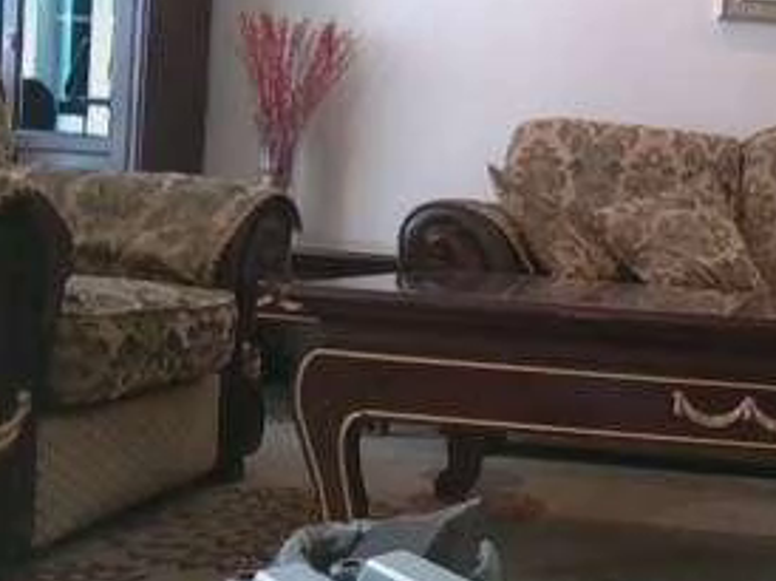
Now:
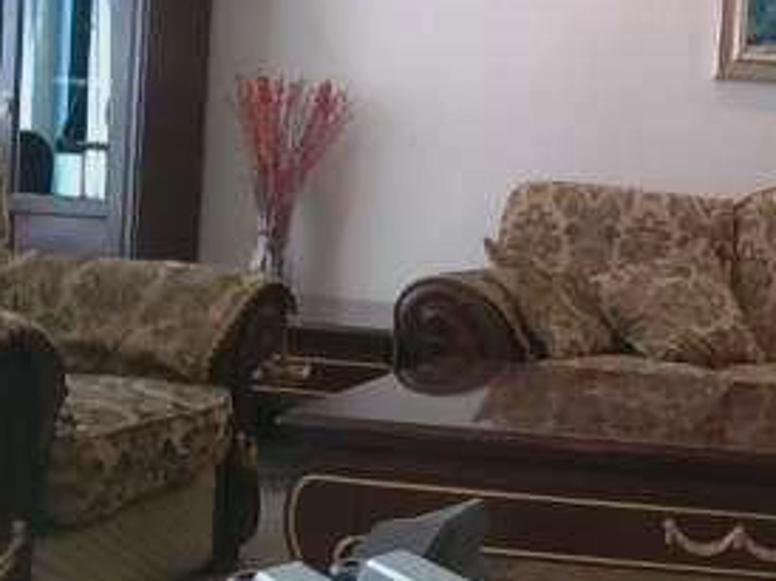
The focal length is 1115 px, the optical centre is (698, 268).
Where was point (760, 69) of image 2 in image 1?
[764, 9]
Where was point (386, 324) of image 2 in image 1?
[391, 250]
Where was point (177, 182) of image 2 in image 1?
[180, 122]
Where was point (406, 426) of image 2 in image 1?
[410, 304]
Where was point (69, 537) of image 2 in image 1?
[74, 420]
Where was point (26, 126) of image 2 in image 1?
[30, 66]
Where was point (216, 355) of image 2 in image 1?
[221, 259]
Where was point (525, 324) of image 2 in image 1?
[529, 248]
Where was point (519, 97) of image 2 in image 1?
[523, 38]
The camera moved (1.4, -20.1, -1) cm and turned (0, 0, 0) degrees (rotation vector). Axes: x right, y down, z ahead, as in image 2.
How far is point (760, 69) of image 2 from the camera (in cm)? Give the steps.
Match in image 1: (764, 9)
Lens distortion: small
Corrected for the turn = (764, 9) rotated by (0, 0, 0) degrees = (764, 9)
Parallax in y = 9 - 69 = -60 px
Pixels from centre = 9 - 268 = -259 px
Depth = (focal length * move down - pixels from centre * move ahead) / parallax = (1115 * (-20.1) - (-259) * (-1)) / (-60) = (-22411.5 - 259) / (-60) = -22670.5 / (-60) = 377.8 cm
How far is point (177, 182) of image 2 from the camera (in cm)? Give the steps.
Match in image 1: (180, 122)
Lens distortion: small
Corrected for the turn = (180, 122) rotated by (0, 0, 0) degrees = (180, 122)
Parallax in y = 122 - 182 = -60 px
Pixels from centre = 122 - 268 = -146 px
Depth = (focal length * move down - pixels from centre * move ahead) / parallax = (1115 * (-20.1) - (-146) * (-1)) / (-60) = (-22411.5 - 146) / (-60) = -22557.5 / (-60) = 376.0 cm
